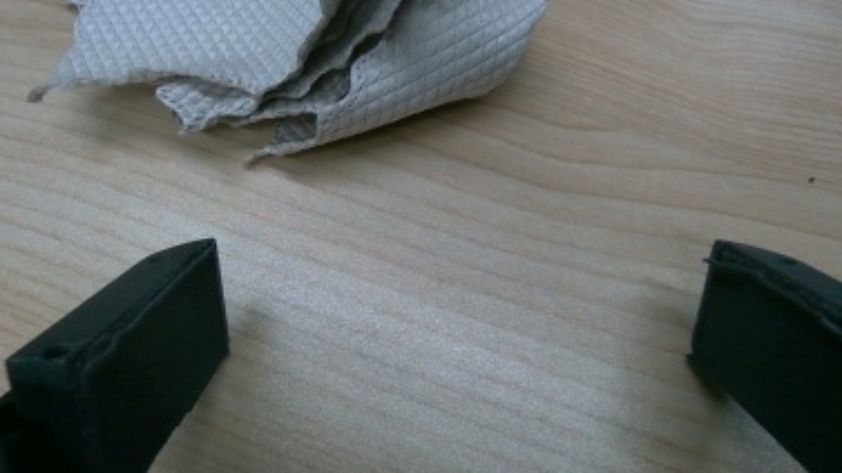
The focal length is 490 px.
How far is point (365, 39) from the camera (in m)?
0.104
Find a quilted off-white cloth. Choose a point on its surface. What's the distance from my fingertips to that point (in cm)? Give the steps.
Where the fingertips would meet: at (452, 253), depth: about 11.2 cm
Quilted off-white cloth: at (324, 43), depth: about 10.8 cm
Forward = object depth - fingertip depth = 10.8 - 11.2 = -0.4 cm
Right of the fingertips: about -2.9 cm
Down from the fingertips: about -4.7 cm
Distance = sqrt(forward^2 + right^2 + down^2) = sqrt((-0.4)^2 + (-2.9)^2 + (-4.7)^2) = 5.5 cm
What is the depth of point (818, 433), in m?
0.063
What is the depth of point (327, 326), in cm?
9.7
